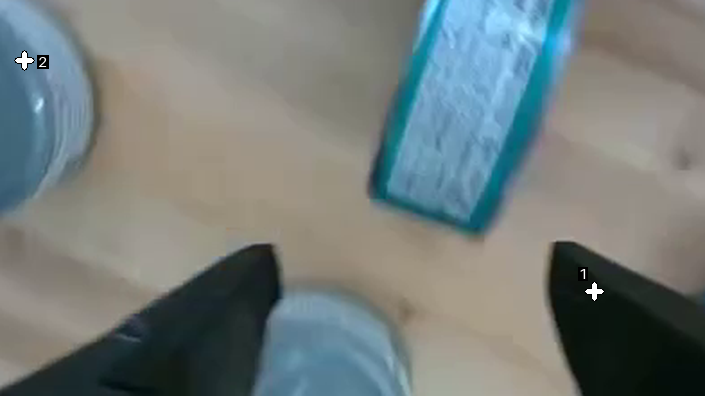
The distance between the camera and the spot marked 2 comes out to 200 millimetres.
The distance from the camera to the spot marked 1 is 89 millimetres.
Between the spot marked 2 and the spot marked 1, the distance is 196 millimetres.
